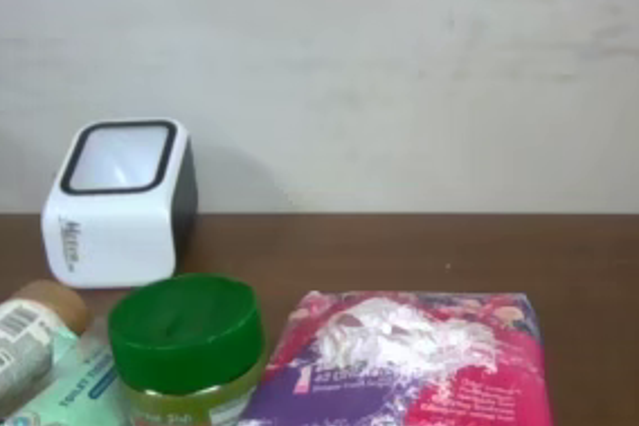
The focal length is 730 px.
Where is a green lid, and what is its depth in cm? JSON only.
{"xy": [185, 330], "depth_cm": 31.0}
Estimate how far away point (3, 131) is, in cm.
61.9
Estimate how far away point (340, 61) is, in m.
0.577
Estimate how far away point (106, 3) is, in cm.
56.4
